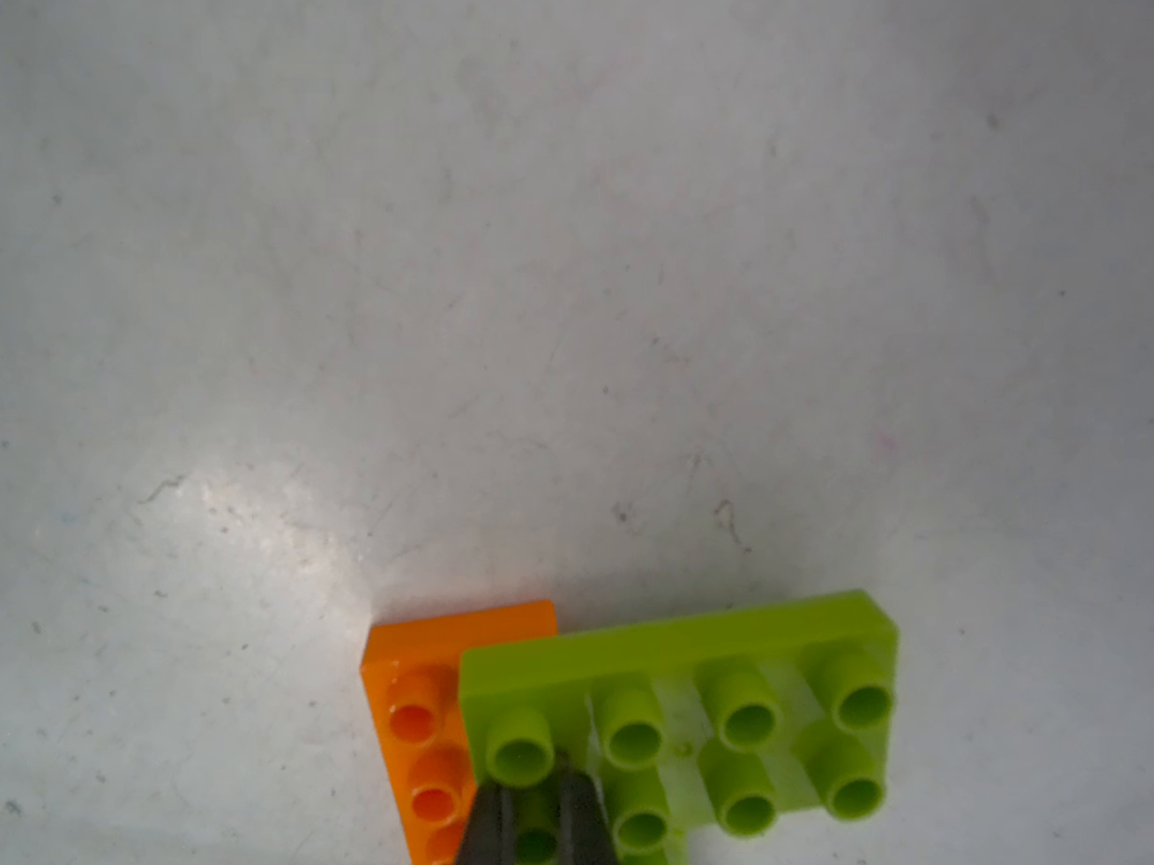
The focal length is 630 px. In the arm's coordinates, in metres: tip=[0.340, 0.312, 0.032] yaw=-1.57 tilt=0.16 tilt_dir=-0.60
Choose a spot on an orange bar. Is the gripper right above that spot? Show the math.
Orange bar: pixel (421, 743)
Spot straight below the gripper: (543, 819)
Offset right in the image ≈ -0.018 m
Offset up in the image ≈ 0.009 m
Image right, in the arm's axes = (cos(yaw), sin(yaw)) = (cos(-1.57), sin(-1.57)) = (0.001, -1.000)
Image up, in the arm's axes = (-sin(yaw), cos(yaw)) = (1.000, 0.001)
Move = offset right × image right + offset up × image up = -0.018 × (0.001, -1.000) + 0.009 × (1.000, 0.001) = (0.009, 0.018) m
Goal = tip + move = (0.340, 0.312) + (0.009, 0.018) = (0.349, 0.330) m
Distance to move = √(0.009² + 0.018²) = 0.02012 m
Lined up (within 0.02 m)? 0.02012 ≥ 0.02, so no
